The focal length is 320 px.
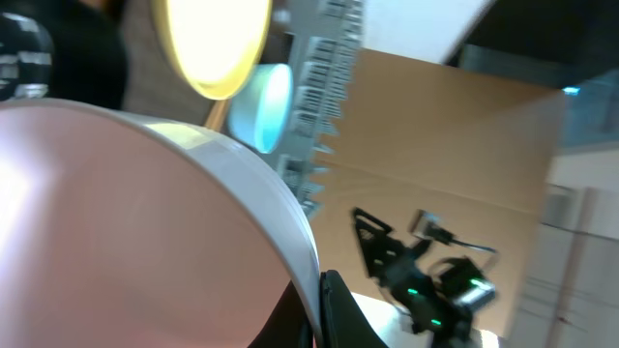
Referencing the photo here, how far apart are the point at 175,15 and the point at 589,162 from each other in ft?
10.956

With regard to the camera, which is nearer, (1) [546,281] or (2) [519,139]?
(2) [519,139]

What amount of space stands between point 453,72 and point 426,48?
0.455 feet

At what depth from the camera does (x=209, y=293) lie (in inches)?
5.30

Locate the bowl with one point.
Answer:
(127,222)

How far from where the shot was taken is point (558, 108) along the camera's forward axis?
102.4 centimetres

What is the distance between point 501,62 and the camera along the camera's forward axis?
3.471 feet

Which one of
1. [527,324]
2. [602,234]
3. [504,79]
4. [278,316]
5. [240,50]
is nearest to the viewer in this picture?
[278,316]

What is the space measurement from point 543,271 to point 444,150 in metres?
3.505

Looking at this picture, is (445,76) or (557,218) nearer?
(445,76)

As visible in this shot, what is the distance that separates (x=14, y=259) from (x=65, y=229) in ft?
0.055

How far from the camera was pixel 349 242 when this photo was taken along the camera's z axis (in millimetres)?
1076

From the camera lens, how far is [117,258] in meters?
0.130

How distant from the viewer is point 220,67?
332 mm

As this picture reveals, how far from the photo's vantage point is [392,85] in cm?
105.0

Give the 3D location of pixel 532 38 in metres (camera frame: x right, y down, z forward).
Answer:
(0.690, -0.427, 0.971)

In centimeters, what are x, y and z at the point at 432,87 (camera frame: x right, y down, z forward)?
(40.4, -29.1, 104.3)

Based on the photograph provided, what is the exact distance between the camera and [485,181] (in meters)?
1.043
